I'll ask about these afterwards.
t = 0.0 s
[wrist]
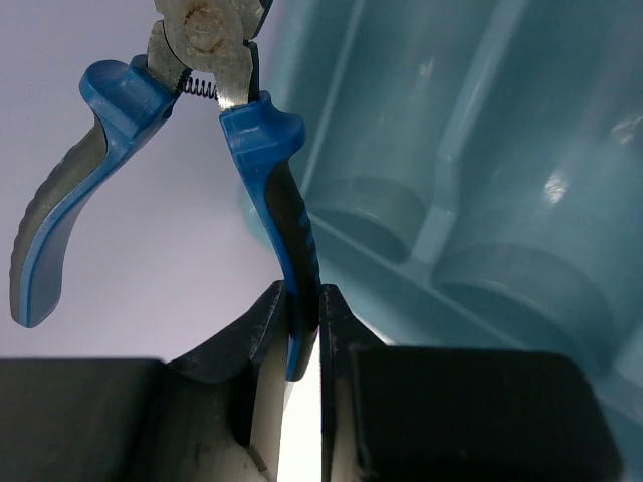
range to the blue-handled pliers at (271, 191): 4.2 in
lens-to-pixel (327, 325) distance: 3.9 in
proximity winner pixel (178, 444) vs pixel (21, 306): pixel (178, 444)
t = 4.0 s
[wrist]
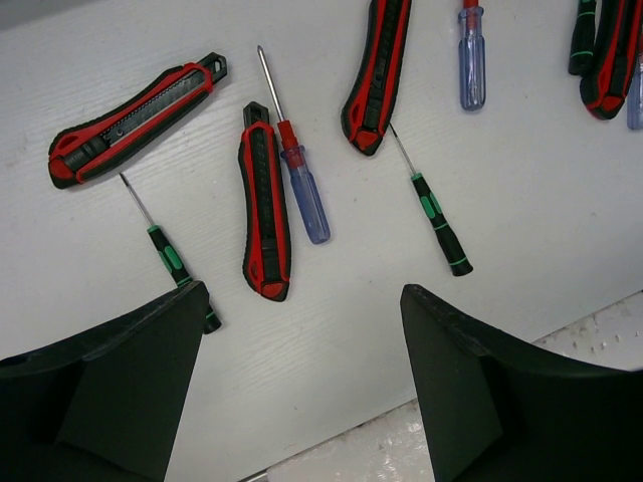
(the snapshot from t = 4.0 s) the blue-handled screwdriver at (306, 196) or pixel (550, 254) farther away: pixel (550, 254)
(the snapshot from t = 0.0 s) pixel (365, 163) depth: 12.1 in
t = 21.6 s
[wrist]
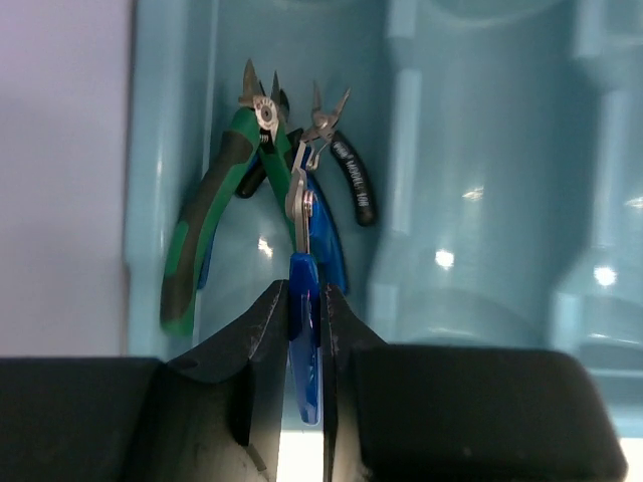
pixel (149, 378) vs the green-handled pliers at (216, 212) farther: the green-handled pliers at (216, 212)
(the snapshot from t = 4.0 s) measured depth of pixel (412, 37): 13.0 in
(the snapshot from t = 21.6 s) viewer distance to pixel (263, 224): 10.4 in
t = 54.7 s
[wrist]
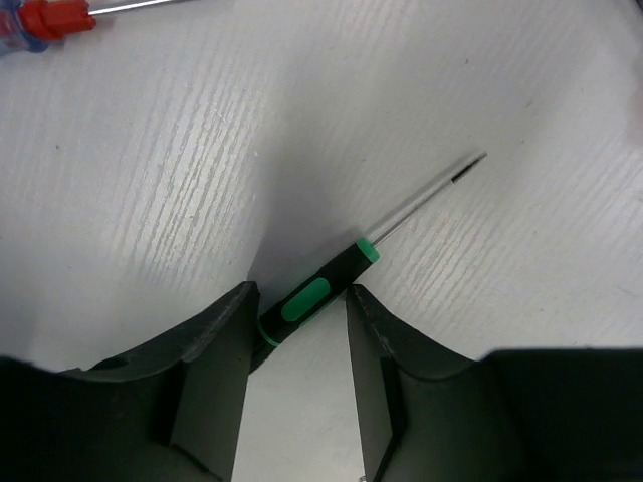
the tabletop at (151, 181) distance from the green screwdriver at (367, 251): 3.0 in
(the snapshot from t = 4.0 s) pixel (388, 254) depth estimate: 13.6 in
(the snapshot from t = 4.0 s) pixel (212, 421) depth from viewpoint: 13.4 in
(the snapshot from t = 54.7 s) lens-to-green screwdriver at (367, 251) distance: 5.5 in
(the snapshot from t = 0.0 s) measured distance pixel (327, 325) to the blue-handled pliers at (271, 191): 1.5 in
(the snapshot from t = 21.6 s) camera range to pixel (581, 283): 9.4 in
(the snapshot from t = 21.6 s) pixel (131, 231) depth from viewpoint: 7.4 in
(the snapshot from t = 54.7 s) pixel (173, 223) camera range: 5.4 in
